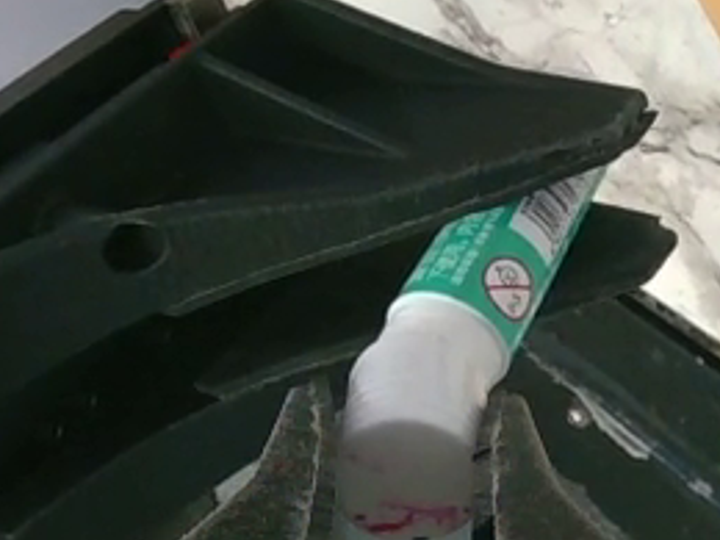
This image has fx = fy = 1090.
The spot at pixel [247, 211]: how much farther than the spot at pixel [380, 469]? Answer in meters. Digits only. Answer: 0.055
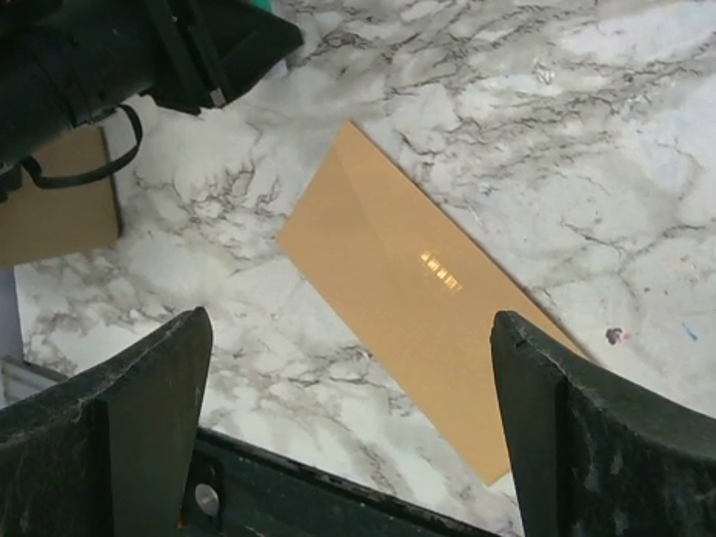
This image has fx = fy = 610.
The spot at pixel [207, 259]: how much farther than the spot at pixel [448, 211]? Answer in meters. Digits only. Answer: 0.136
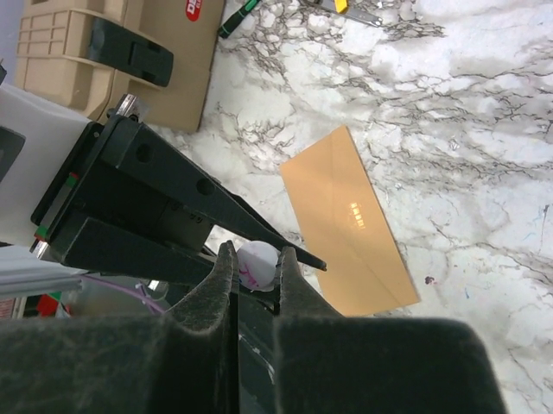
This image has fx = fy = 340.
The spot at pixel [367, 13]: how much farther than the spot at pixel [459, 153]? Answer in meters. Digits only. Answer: 0.064
